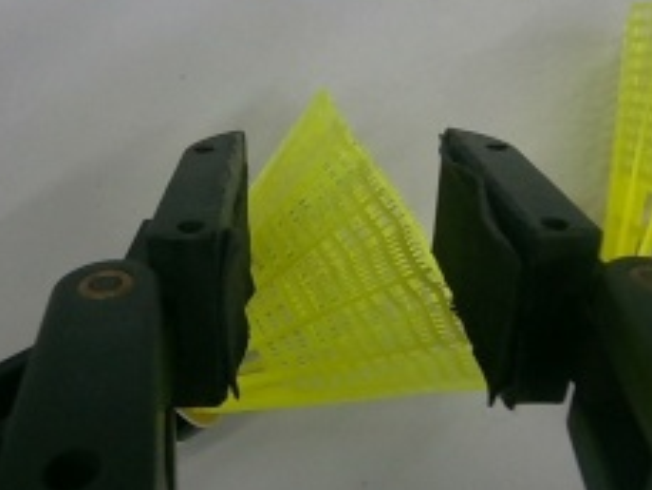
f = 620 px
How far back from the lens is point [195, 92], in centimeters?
about 14.6 cm

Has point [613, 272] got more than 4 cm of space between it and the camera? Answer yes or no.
yes

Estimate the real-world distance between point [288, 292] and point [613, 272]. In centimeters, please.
about 5.6 cm

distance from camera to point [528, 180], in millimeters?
about 91 mm

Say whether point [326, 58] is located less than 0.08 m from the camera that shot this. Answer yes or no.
no

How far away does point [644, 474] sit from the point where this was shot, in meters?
about 0.069 m

